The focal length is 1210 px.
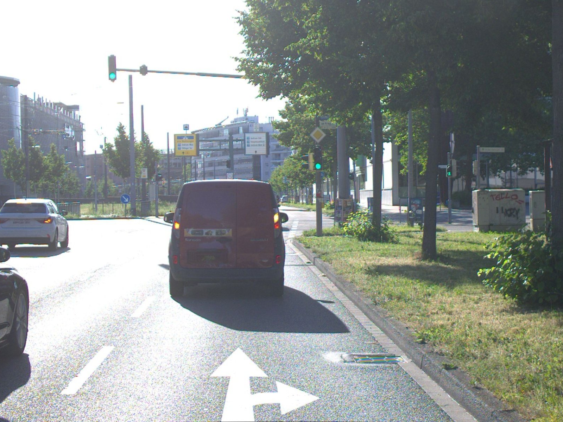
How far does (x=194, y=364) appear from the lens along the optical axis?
1165 centimetres

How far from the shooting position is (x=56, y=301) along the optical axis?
60.0 ft

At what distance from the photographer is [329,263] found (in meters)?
26.1

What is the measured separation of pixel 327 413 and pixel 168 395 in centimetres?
145

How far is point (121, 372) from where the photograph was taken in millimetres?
11099

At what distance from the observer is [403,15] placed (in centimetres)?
2169

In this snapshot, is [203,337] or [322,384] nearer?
[322,384]

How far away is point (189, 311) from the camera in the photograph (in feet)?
55.2

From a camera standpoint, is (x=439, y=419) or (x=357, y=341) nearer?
(x=439, y=419)

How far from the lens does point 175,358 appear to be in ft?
39.2

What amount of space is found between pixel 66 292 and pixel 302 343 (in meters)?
7.53

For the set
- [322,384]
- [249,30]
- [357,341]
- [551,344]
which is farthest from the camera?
[249,30]

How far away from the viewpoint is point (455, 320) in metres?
13.8

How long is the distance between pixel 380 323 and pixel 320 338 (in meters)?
1.52

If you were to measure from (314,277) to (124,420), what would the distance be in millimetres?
15511

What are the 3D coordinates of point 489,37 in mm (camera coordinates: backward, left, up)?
(-20308, -3512, 2915)

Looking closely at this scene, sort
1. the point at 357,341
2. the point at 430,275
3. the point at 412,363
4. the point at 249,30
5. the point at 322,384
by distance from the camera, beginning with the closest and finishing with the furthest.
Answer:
1. the point at 322,384
2. the point at 412,363
3. the point at 357,341
4. the point at 430,275
5. the point at 249,30

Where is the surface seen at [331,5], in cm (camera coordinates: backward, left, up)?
(-2451, -103, 416)

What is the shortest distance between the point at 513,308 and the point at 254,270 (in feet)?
13.7

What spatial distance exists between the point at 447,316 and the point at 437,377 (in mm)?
3580

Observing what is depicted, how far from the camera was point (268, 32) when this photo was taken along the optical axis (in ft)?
105

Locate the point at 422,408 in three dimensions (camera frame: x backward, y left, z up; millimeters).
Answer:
(-9300, -1085, -1516)

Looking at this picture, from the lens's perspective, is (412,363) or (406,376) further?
(412,363)
